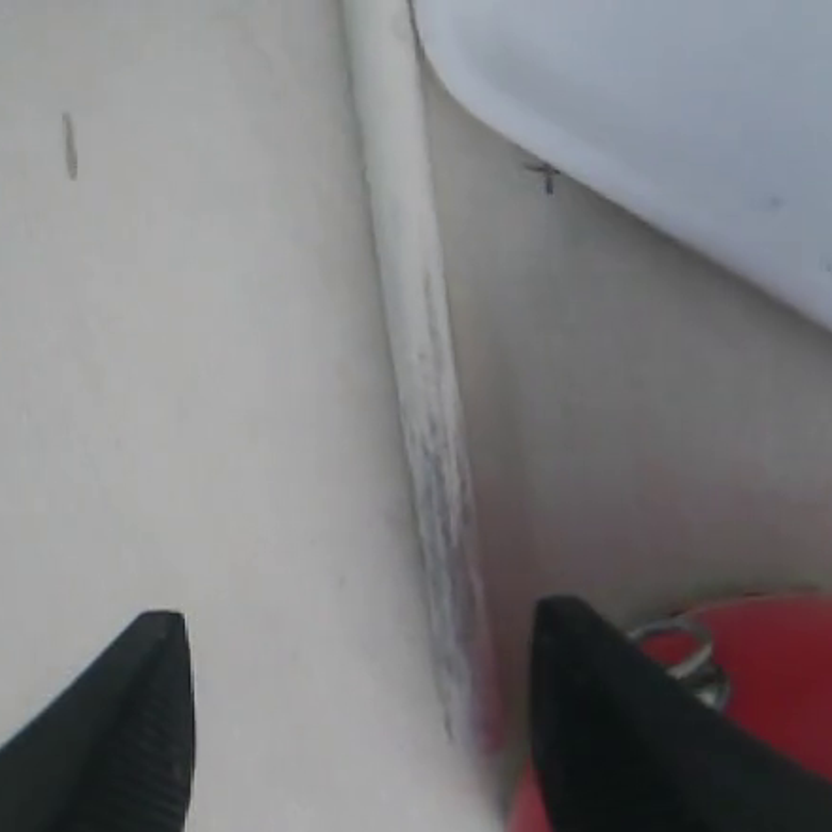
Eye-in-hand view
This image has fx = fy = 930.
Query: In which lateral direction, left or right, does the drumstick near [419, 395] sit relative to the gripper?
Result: Right
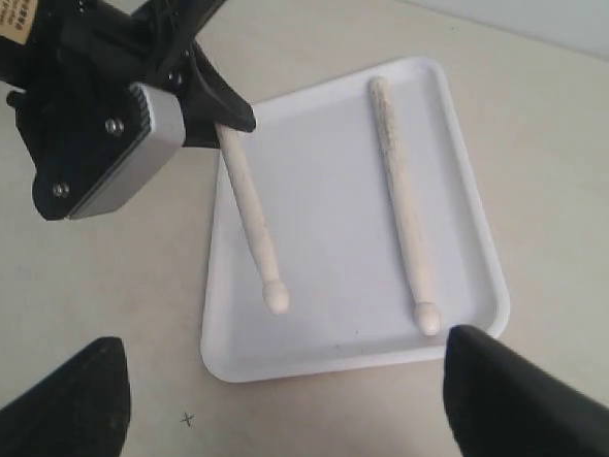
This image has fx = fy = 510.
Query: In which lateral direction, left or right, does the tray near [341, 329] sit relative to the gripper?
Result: Right
